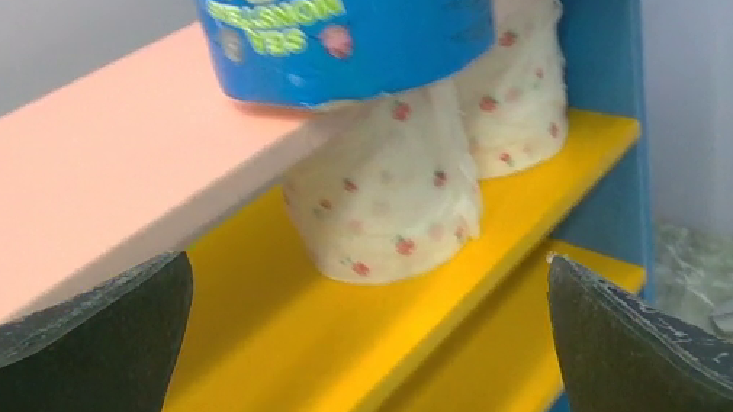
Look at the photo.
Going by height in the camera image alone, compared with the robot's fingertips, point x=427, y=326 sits lower.
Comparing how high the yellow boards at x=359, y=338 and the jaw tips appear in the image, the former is lower.
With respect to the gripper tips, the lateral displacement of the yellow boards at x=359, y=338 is 0.4 in to the left.
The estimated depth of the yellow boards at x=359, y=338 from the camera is 12.4 in.
